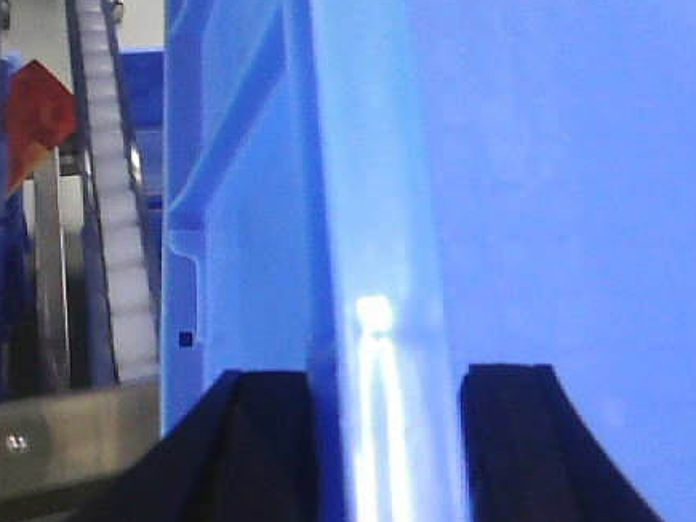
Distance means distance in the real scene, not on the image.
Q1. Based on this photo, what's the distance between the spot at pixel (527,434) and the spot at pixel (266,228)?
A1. 9.6 centimetres.

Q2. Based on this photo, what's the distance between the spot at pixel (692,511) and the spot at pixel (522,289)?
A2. 9.7 centimetres.

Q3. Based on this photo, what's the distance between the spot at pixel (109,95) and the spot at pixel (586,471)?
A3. 57.6 centimetres.

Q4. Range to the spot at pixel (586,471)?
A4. 8.3 centimetres.

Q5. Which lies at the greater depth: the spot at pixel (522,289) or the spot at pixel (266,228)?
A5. The spot at pixel (522,289).

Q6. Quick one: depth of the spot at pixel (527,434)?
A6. 8.9 centimetres.

